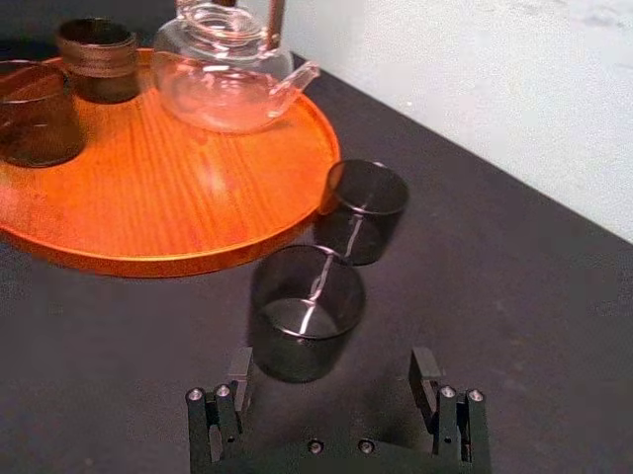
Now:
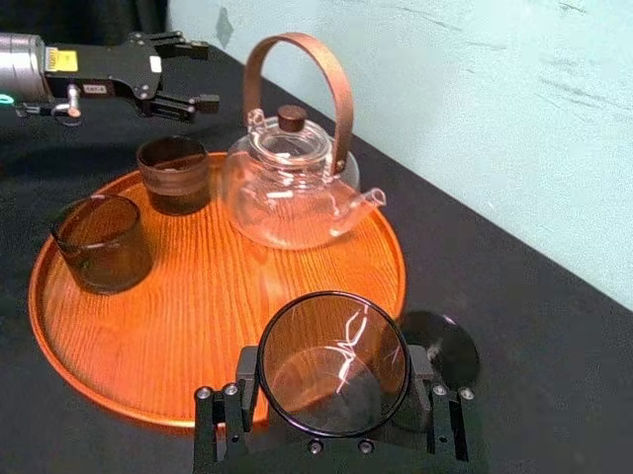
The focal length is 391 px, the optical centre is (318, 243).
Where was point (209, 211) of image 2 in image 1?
[140, 101]
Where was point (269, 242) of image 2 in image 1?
[207, 124]
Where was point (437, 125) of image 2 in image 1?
[361, 28]
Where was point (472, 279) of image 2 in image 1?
[396, 160]
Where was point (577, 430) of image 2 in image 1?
[482, 259]
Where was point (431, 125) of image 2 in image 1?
[355, 29]
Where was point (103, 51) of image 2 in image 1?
out of view
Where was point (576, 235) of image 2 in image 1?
[481, 122]
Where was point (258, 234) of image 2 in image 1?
[195, 115]
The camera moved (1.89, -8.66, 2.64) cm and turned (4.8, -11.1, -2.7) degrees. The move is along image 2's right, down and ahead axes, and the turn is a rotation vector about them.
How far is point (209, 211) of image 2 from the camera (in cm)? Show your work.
In image 1: (140, 101)
Lens distortion: small
With the camera's turn undone = (140, 101) rotated by (-4.8, 11.1, 2.7) degrees = (234, 139)
Parallax in y = 139 - 211 = -72 px
Pixels from centre = 139 - 243 = -104 px
Depth = (focal length · move down - pixels from centre · move ahead) / parallax = (391 · (-8.66) - (-104) · 2.64) / (-72) = (-3386.06 - (-274.56)) / (-72) = -3111.5 / (-72) = 43.2 cm
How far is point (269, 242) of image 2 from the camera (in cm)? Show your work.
In image 1: (207, 124)
Lens distortion: small
With the camera's turn undone = (207, 124) rotated by (-4.8, 11.1, 2.7) degrees = (292, 159)
Parallax in y = 159 - 242 = -83 px
Pixels from centre = 159 - 243 = -84 px
Depth = (focal length · move down - pixels from centre · move ahead) / parallax = (391 · (-8.66) - (-84) · 2.64) / (-83) = (-3386.06 - (-221.76)) / (-83) = -3164.3 / (-83) = 38.1 cm
